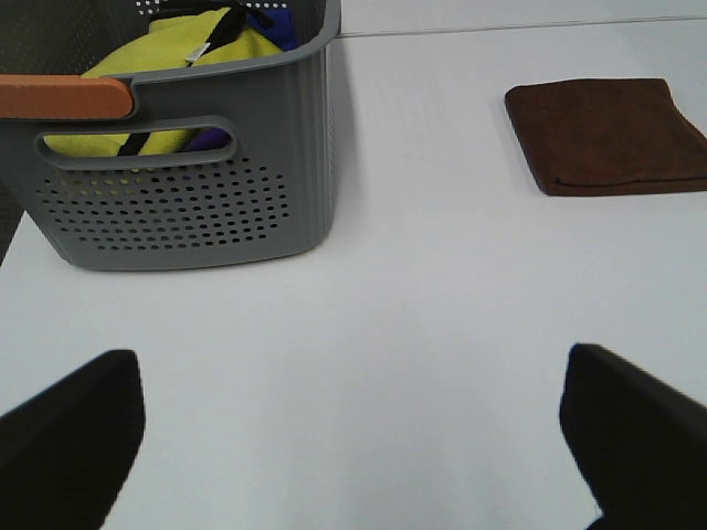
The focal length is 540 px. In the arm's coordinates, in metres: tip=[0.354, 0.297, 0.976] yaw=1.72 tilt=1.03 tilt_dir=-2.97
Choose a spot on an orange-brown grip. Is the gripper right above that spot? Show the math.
Orange-brown grip: pixel (66, 97)
Spot straight below the gripper: below the picture
Offset right in the picture ≈ -0.148 m
Offset up in the picture ≈ 0.182 m
Picture right, in the arm's axes = (cos(yaw), sin(yaw)) = (cos(1.72), sin(1.72)) = (-0.149, 0.989)
Picture up, in the arm's axes = (-sin(yaw), cos(yaw)) = (-0.989, -0.149)
Move = offset right × picture right + offset up × picture up = -0.148 × (-0.149, 0.989) + 0.182 × (-0.989, -0.149) = (-0.158, -0.173) m
Target = tip + move = (0.354, 0.297) + (-0.158, -0.173) = (0.196, 0.124) m
Distance to move = √((-0.158)² + (-0.173)²) = 0.234 m
Lined up (within 0.02 m)? 0.234 ≥ 0.02, so no
